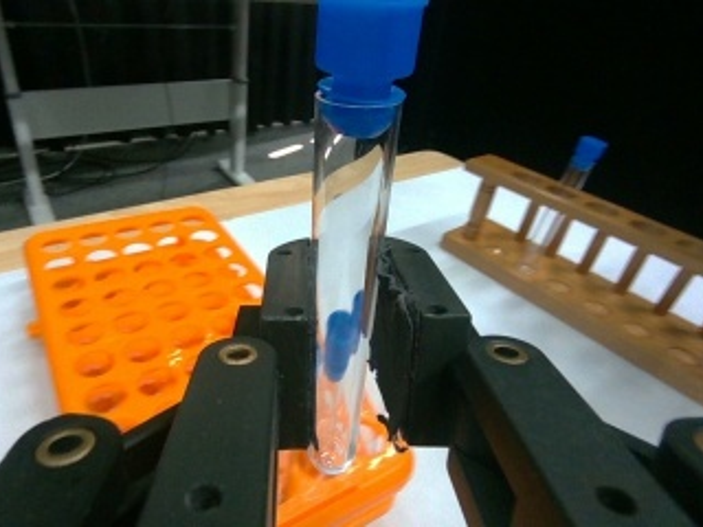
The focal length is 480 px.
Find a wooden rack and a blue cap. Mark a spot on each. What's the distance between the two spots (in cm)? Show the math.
Wooden rack: at (675, 348), depth ≈ 32.9 cm
Blue cap: at (592, 148), depth ≈ 32.9 cm
Gap in the image plane ≈ 15.1 cm
Depth gap = 32.9 − 32.9 = 0.0 cm
Straight-line distance = √(gap in the image plane² + depth gap²) = √(15.1² + 0.0²) = 15.1 cm
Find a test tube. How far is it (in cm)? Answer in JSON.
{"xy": [354, 126], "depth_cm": 6.7}
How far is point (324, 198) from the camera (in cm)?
7.5
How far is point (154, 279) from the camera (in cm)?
28.0
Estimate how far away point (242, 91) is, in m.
1.751
